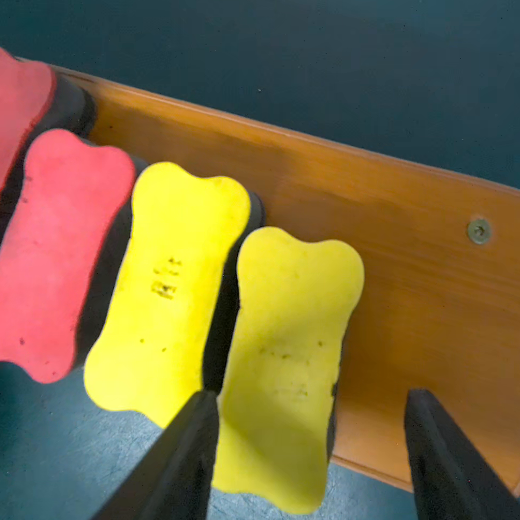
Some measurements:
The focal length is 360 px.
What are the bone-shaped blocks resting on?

A brown wooden ledge

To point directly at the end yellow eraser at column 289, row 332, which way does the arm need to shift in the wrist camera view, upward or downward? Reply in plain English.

In the wrist camera frame, the gripper points at the end yellow eraser at column 289, row 332 by going up.

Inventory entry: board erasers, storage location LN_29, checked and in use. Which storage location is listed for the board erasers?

The board erasers are listed at storage location LN_29.

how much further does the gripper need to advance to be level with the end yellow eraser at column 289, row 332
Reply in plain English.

The forward offset of the end yellow eraser at column 289, row 332 from the gripper's fingertips along the tool axis is 1.5 cm.

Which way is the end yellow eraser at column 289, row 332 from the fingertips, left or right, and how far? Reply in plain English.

The arm's lateral step to align the jaws with the end yellow eraser at column 289, row 332 is 0.7 cm to the left.

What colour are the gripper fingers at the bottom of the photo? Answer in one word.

Black

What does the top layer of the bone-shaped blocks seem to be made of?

Soft foam

